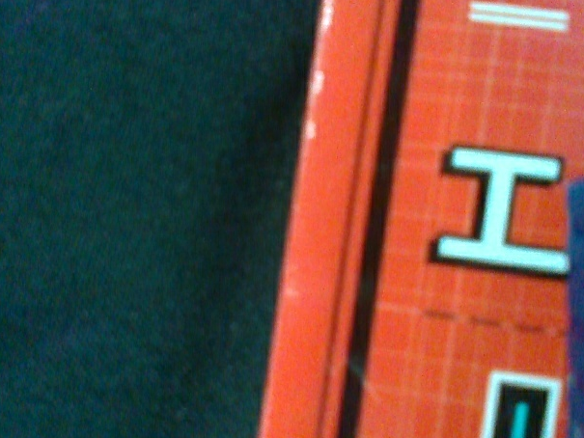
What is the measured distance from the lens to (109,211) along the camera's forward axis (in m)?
0.063

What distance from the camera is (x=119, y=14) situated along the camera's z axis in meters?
0.063

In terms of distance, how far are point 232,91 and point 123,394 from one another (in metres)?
0.035

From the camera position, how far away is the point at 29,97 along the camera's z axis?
6.4cm

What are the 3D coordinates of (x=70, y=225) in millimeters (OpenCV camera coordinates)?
(-24, 1, 63)

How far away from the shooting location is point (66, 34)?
0.063m

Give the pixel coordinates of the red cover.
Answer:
(463, 225)

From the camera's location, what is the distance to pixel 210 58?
0.063 meters

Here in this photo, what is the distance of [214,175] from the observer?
0.207ft

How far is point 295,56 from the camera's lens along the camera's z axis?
63 millimetres

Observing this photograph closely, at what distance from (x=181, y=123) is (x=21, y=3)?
0.022 m

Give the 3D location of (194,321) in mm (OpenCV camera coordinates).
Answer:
(-11, 11, 63)

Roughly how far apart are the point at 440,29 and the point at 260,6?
0.020m

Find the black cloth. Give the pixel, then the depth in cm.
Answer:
(125,215), 6.3 cm

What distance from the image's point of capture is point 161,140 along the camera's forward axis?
63 millimetres

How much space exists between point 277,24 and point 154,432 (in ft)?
0.150
